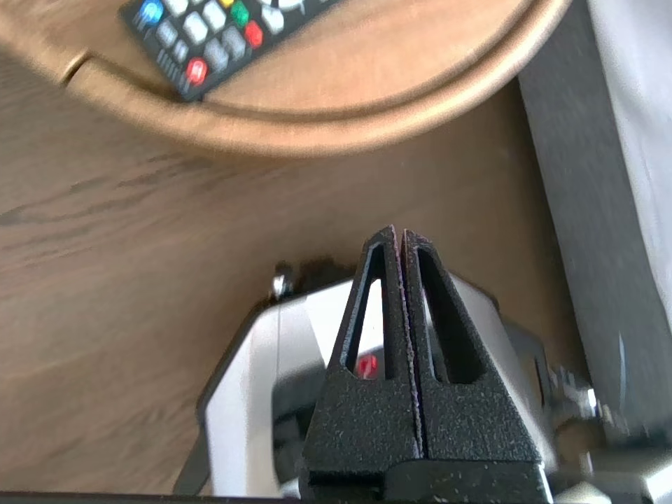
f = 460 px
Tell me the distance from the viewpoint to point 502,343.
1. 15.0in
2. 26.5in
2

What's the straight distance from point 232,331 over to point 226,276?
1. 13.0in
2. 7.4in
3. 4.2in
3

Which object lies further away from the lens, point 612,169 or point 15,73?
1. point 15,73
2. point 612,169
1

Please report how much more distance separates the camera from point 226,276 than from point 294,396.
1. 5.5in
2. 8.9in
2

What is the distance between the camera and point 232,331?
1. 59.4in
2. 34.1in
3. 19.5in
2

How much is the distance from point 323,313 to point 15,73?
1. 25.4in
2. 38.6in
1

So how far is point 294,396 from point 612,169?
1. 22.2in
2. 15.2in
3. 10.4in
1

